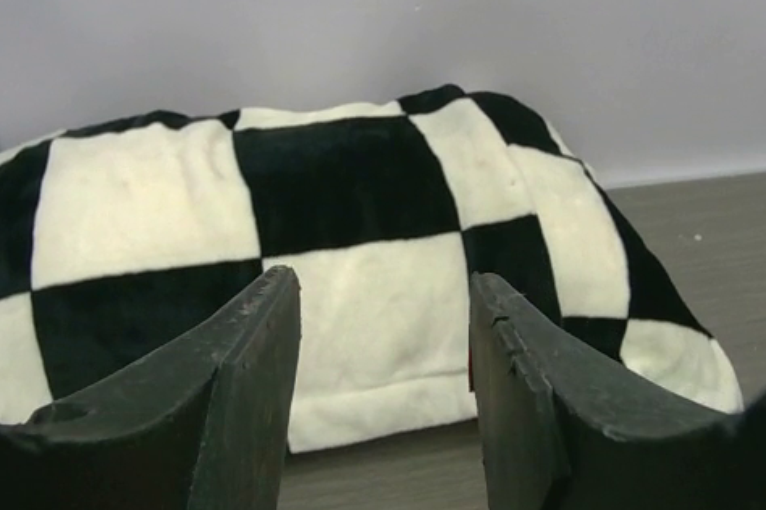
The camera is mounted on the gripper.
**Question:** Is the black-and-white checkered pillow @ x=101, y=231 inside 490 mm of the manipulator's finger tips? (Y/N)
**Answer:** Y

